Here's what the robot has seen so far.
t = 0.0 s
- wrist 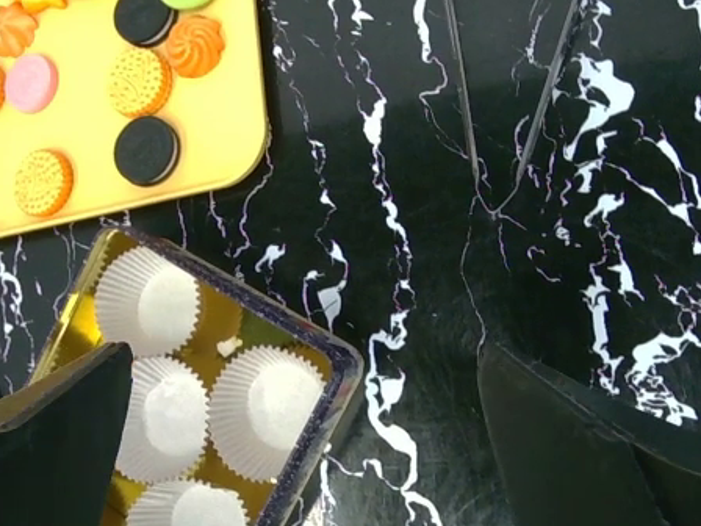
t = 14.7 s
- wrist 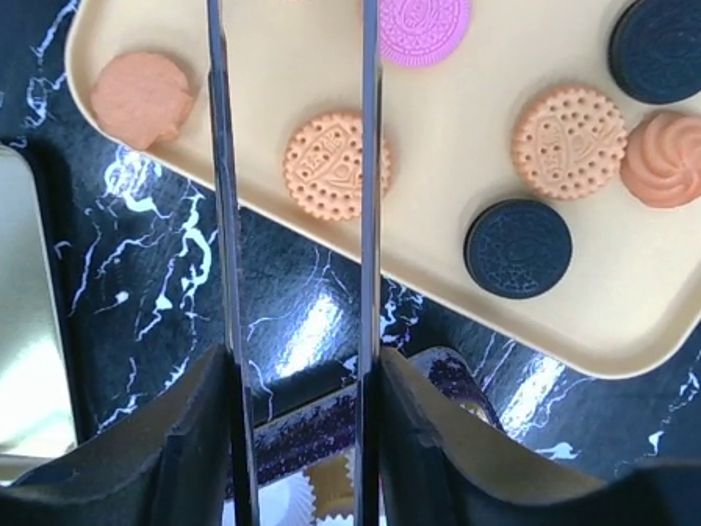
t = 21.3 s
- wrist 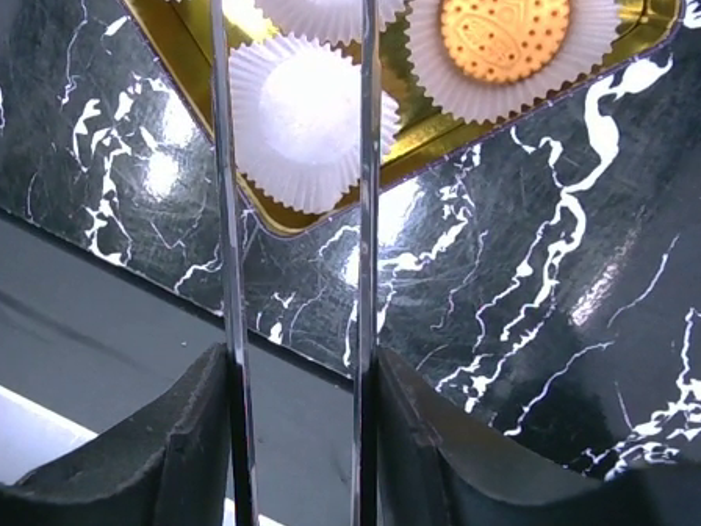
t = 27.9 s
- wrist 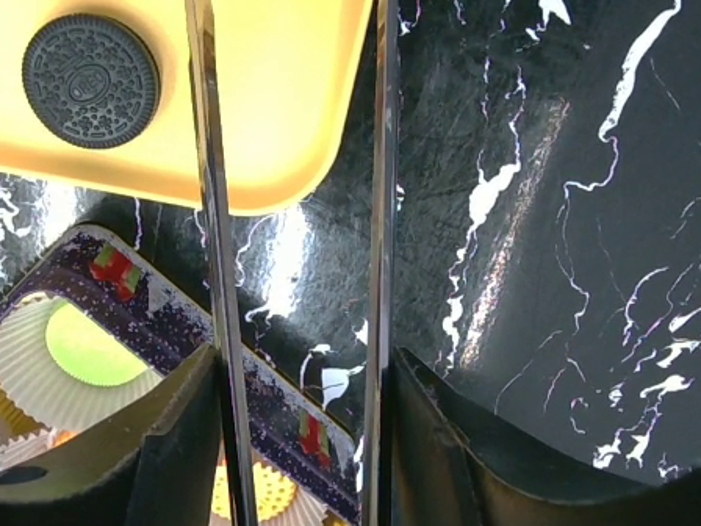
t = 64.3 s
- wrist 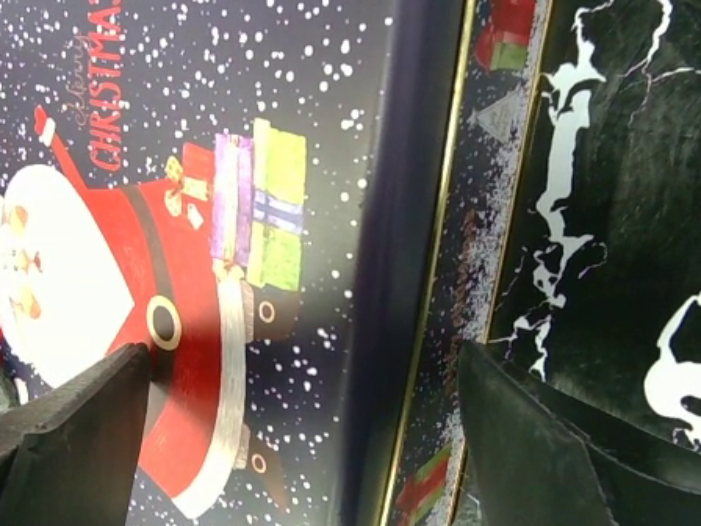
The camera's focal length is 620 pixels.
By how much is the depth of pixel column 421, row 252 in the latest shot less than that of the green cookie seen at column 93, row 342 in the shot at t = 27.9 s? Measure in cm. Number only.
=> 13.8
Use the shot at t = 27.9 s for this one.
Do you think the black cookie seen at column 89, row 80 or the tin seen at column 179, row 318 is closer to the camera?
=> black cookie
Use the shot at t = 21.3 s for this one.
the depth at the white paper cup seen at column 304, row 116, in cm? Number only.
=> 25.6
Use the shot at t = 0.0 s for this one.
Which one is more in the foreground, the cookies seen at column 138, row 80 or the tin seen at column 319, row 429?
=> tin
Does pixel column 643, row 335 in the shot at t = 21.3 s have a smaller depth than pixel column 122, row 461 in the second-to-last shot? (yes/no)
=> no
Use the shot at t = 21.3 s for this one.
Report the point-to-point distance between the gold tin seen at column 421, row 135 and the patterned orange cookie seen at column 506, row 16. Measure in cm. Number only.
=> 5.4
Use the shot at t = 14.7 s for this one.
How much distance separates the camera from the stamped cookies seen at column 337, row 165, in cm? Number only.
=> 26.9
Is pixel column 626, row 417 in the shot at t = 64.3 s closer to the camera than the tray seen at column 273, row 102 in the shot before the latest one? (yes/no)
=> yes
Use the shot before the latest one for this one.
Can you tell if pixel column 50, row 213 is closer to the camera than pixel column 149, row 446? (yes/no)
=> no
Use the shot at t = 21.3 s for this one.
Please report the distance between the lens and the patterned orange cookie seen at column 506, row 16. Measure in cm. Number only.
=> 23.7
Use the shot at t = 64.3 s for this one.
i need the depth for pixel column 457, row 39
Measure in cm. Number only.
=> 10.0
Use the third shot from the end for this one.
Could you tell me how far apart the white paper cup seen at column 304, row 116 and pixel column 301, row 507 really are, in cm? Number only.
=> 25.5
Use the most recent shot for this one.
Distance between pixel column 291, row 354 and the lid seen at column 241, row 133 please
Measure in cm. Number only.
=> 4.3
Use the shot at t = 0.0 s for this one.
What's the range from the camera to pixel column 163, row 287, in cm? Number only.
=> 36.1
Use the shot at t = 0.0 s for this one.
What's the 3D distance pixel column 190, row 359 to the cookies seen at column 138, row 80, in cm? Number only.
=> 19.4
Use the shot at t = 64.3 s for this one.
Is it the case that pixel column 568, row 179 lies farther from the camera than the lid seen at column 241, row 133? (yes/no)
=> yes
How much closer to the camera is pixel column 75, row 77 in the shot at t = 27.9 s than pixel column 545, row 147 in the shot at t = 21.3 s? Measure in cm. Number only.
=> 7.6
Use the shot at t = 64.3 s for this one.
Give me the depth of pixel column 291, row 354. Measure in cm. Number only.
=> 11.9
